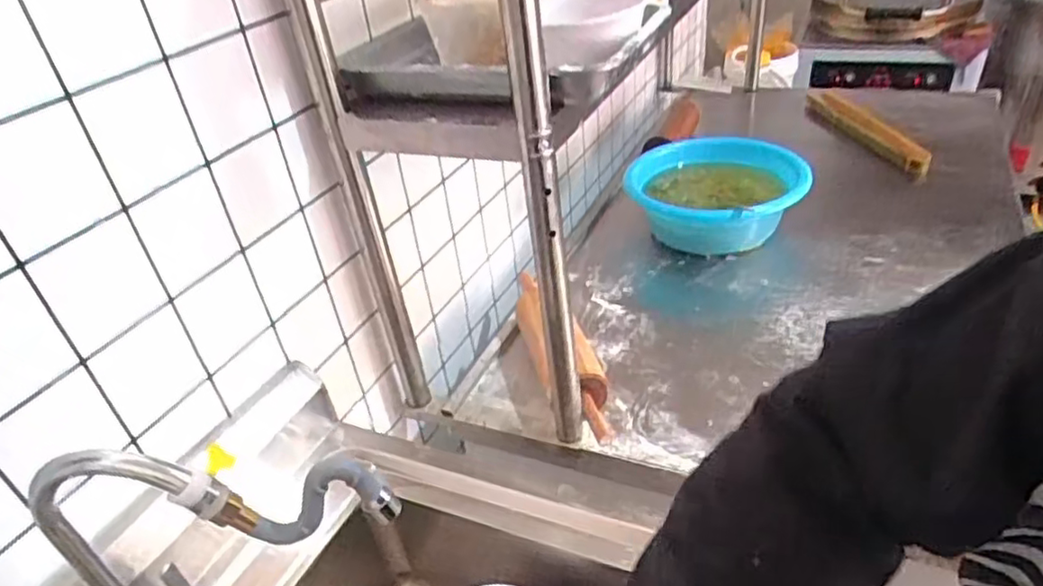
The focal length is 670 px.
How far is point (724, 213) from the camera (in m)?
1.28
